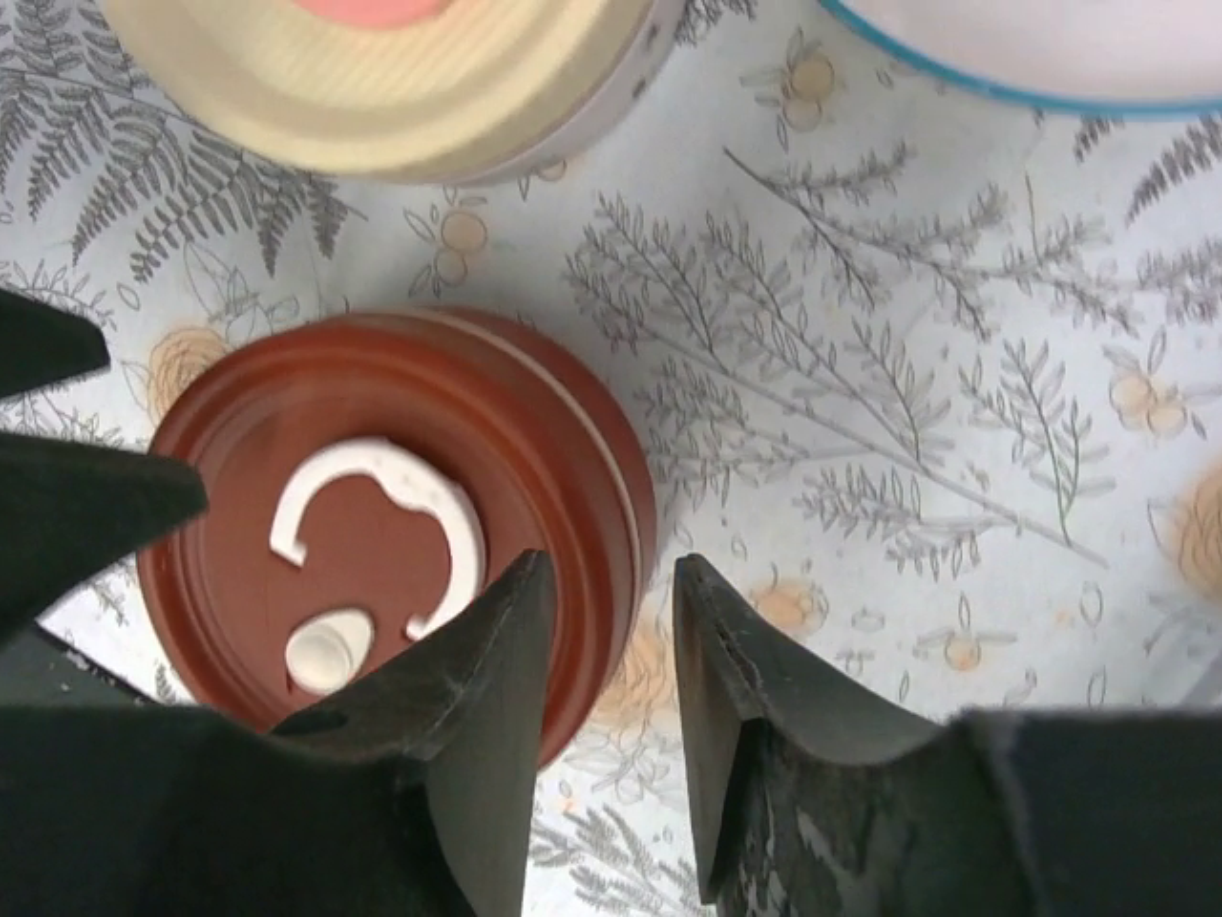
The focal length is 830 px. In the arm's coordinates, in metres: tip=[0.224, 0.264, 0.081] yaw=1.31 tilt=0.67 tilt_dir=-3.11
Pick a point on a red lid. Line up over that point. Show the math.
Red lid: at (442, 383)
Going straight down, the gripper lands at: (649, 511)
Gap right in the image ≈ -0.036 m
Gap up in the image ≈ 0.031 m
Image right, in the arm's axes = (cos(yaw), sin(yaw)) = (cos(1.31), sin(1.31)) = (0.258, 0.966)
Image up, in the arm's axes = (-sin(yaw), cos(yaw)) = (-0.966, 0.258)
Move = gap right × image right + gap up × image up = -0.036 × (0.258, 0.966) + 0.031 × (-0.966, 0.258) = (-0.039, -0.027) m
New position = tip + move = (0.224, 0.264) + (-0.039, -0.027) = (0.185, 0.237) m
Length of the move = √((-0.039)² + (-0.027)²) = 0.047 m
Lined up to begin with (within 0.02 m)? 0.047 ≥ 0.02, so no
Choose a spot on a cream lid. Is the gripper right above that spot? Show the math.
Cream lid: at (419, 100)
Going straight down, the gripper lands at: (649, 511)
Gap right in the image ≈ -0.038 m
Gap up in the image ≈ 0.083 m
Image right, in the arm's axes = (cos(yaw), sin(yaw)) = (cos(1.31), sin(1.31)) = (0.258, 0.966)
Image up, in the arm's axes = (-sin(yaw), cos(yaw)) = (-0.966, 0.258)
Move = gap right × image right + gap up × image up = -0.038 × (0.258, 0.966) + 0.083 × (-0.966, 0.258) = (-0.090, -0.015) m
New position = tip + move = (0.224, 0.264) + (-0.090, -0.015) = (0.134, 0.249) m
Length of the move = √((-0.090)² + (-0.015)²) = 0.091 m
Lined up (within 0.02 m)? 0.091 ≥ 0.02, so no
